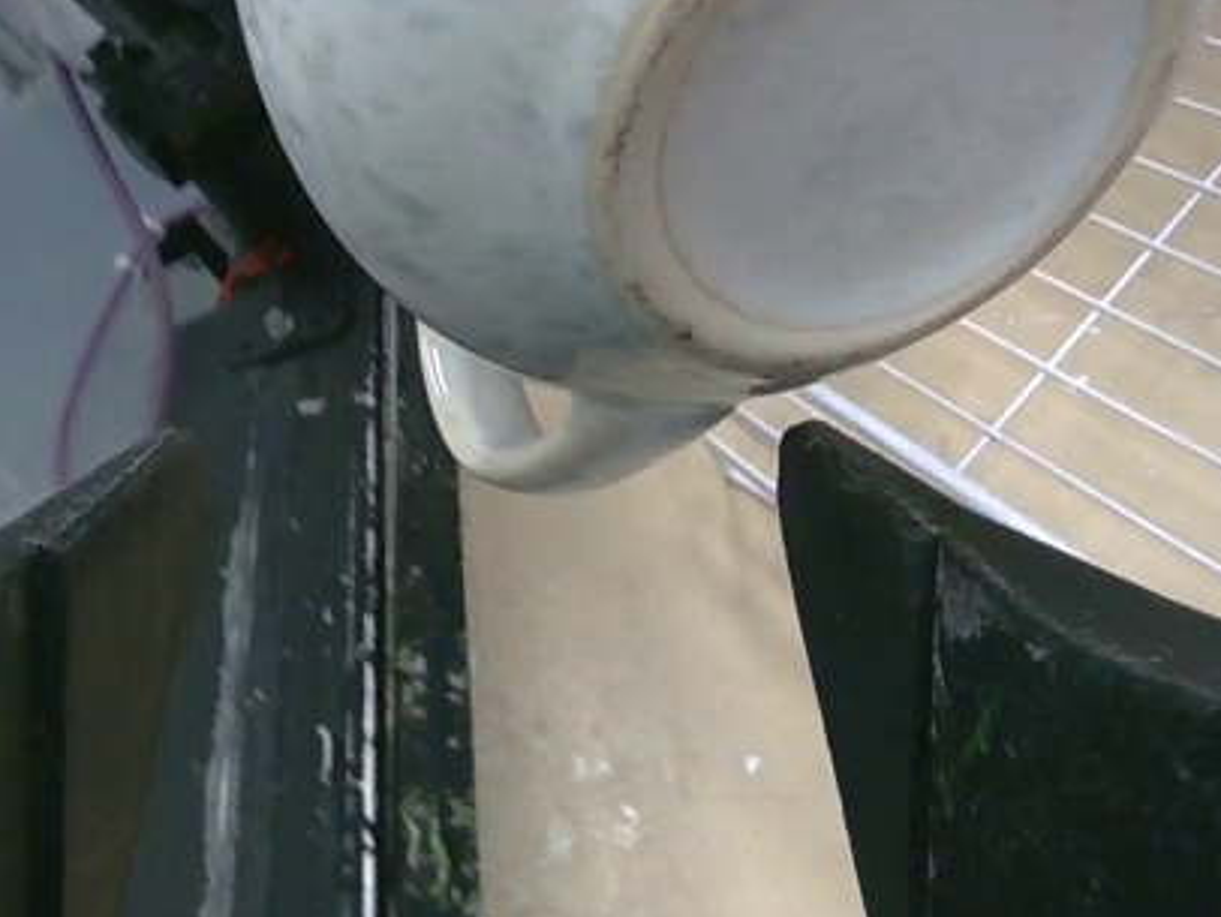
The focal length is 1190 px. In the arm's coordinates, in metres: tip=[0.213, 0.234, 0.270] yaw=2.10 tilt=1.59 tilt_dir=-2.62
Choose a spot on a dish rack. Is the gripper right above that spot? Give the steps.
Dish rack: at (1192, 404)
Where the gripper would land: (511, 471)
Offset right in the image ≈ 0.123 m
Offset up in the image ≈ 0.133 m
Image right, in the arm's axes = (cos(yaw), sin(yaw)) = (cos(2.10), sin(2.10)) = (-0.505, 0.863)
Image up, in the arm's axes = (-sin(yaw), cos(yaw)) = (-0.863, -0.505)
Move = offset right · image right + offset up · image up = 0.123 · (-0.505, 0.863) + 0.133 · (-0.863, -0.505) = (-0.177, 0.039) m
New position = tip + move = (0.213, 0.234) + (-0.177, 0.039) = (0.036, 0.273) m
Length of the move = √((-0.177)² + 0.039²) = 0.181 m
Lined up (within 0.02 m)? 0.181 ≥ 0.02, so no
